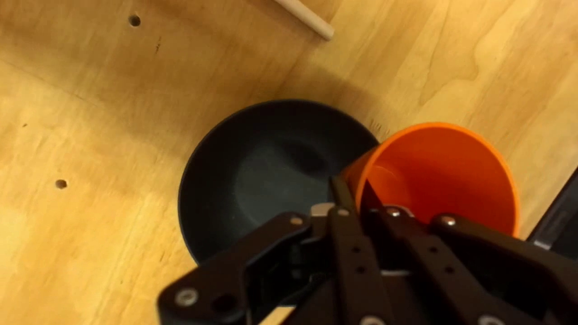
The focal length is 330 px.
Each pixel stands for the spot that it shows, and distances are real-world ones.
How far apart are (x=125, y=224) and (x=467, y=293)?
0.303 meters

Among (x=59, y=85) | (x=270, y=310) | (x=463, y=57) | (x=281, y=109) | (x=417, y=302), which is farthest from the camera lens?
(x=463, y=57)

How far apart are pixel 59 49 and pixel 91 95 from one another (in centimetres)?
4.2

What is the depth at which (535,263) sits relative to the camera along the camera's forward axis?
9.7cm

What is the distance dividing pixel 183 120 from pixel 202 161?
0.064 meters

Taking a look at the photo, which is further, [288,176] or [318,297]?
[288,176]

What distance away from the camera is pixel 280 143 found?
0.299 meters

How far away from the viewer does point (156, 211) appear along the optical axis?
308 mm

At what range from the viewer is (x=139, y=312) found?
0.329m

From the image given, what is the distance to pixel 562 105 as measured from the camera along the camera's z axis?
325mm

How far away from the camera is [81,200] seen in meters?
0.299

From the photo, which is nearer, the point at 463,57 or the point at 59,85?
the point at 59,85

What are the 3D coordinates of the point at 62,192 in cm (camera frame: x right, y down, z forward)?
(-20.3, 2.6, 29.6)

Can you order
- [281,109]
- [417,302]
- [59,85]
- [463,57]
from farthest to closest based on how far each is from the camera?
1. [463,57]
2. [59,85]
3. [281,109]
4. [417,302]

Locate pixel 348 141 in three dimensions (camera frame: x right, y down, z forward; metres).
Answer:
(0.048, -0.019, 0.273)

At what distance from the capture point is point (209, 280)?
0.295ft

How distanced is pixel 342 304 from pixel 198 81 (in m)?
0.252

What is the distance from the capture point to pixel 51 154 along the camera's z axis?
0.288 metres

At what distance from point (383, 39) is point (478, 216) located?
0.184 metres

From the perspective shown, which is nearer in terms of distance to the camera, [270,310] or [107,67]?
[270,310]

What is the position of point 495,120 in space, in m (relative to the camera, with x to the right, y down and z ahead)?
(0.199, -0.043, 0.322)

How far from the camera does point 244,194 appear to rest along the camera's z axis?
30.9cm

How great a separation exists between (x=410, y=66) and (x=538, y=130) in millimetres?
150
